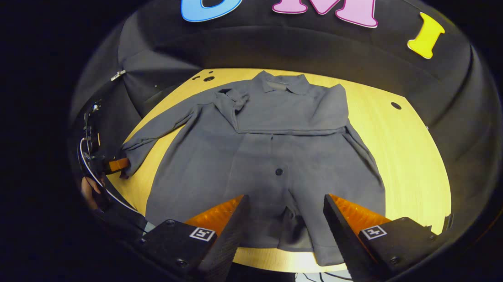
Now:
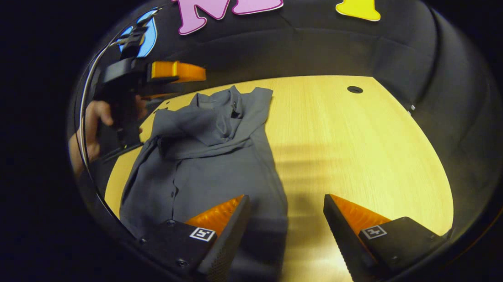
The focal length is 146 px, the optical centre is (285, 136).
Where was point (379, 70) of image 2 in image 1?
[411, 95]
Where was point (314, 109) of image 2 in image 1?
[375, 114]
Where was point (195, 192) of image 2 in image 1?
[305, 168]
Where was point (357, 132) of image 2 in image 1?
[402, 138]
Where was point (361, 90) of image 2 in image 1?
[400, 107]
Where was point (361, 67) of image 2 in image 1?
[399, 88]
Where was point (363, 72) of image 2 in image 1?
[400, 93]
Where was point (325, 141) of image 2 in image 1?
[387, 139]
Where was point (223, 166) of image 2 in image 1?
[326, 146]
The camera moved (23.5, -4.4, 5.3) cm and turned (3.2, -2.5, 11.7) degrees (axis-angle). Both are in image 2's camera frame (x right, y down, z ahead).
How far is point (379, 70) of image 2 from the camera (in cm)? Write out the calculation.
Same point in image 1: (411, 95)
Lens distortion: too large to triangulate
Depth by eye ≈ 46.7 cm
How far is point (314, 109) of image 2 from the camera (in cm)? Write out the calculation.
Same point in image 1: (375, 114)
Lens distortion: too large to triangulate
Depth by eye ≈ 38.2 cm
